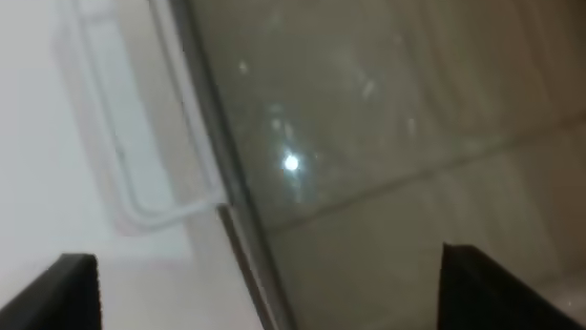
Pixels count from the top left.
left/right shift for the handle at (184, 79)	Left by 0.032 m.
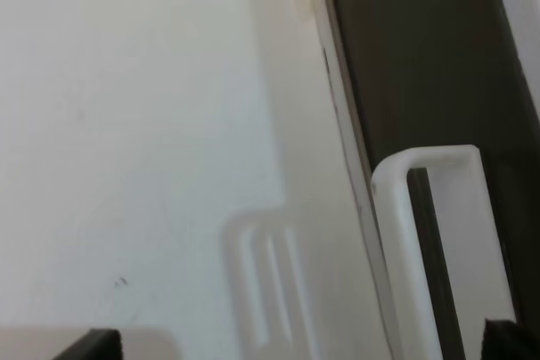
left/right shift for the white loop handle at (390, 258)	Right by 0.023 m.
